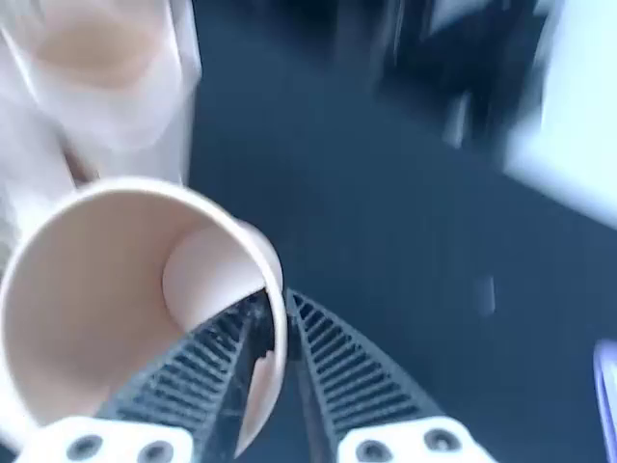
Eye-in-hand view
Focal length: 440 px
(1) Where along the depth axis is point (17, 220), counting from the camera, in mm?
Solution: about 325 millimeters
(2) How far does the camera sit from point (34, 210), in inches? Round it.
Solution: about 13 inches
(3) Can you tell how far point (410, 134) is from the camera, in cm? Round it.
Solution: about 47 centimeters
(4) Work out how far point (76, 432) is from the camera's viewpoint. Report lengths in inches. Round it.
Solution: about 3 inches
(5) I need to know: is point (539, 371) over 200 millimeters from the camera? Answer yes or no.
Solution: yes
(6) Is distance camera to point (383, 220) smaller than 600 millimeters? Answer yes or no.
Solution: yes
